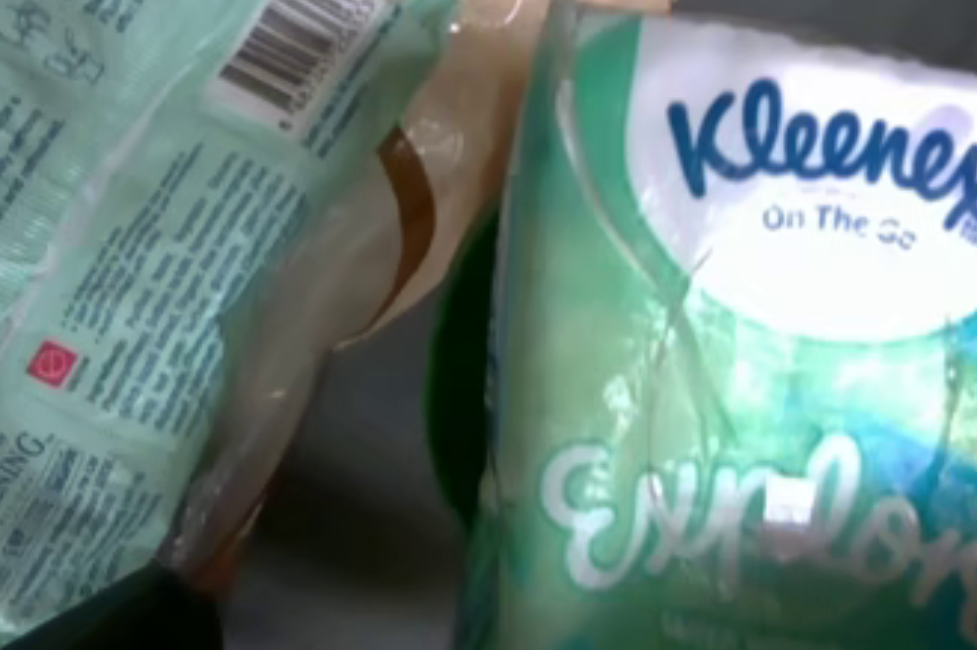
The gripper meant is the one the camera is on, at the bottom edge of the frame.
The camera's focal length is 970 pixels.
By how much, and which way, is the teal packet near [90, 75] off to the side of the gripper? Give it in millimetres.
72 millimetres left
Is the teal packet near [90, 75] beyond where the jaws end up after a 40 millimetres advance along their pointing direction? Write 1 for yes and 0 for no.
1
